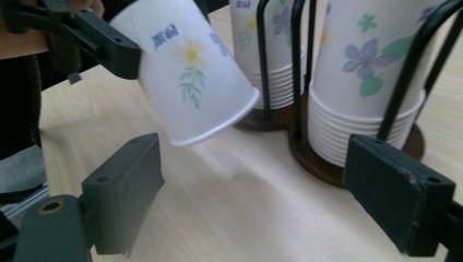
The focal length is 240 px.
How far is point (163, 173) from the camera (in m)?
0.231
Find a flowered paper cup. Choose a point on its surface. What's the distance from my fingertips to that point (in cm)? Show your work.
Where the fingertips would meet: pixel (249, 144), depth ≈ 11.2 cm
Flowered paper cup: pixel (203, 95), depth ≈ 13.8 cm
Forward = object depth - fingertip depth = 13.8 - 11.2 = 2.6 cm
Right of the fingertips ≈ -2.5 cm
Down from the fingertips ≈ -2.7 cm
Straight-line distance = √(forward² + right² + down²) = √(2.6² + (-2.5)² + (-2.7)²) = 4.5 cm
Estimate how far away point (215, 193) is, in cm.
20.4
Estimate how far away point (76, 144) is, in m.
0.292
